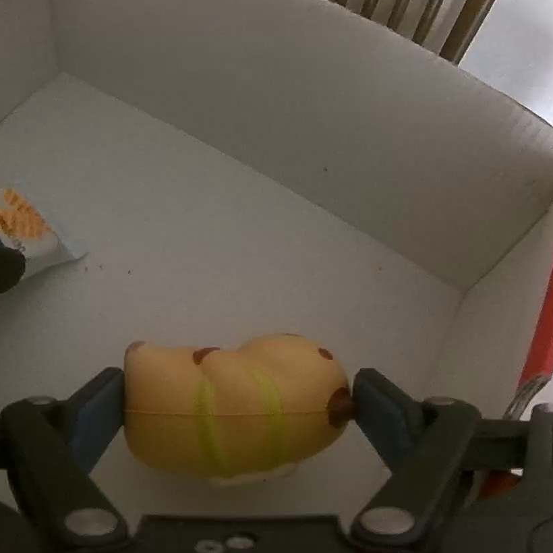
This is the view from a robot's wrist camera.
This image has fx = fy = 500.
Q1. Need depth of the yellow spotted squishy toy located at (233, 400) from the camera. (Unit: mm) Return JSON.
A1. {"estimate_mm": 126}

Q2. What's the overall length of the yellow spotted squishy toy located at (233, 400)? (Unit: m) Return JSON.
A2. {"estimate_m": 0.061}

